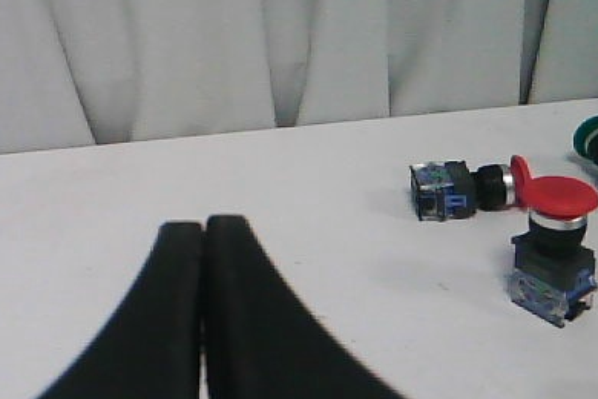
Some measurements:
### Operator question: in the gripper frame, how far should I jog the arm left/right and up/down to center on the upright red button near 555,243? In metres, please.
0.175 metres to the right; 0.134 metres down

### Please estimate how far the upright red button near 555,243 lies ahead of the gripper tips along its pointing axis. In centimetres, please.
24.1 centimetres

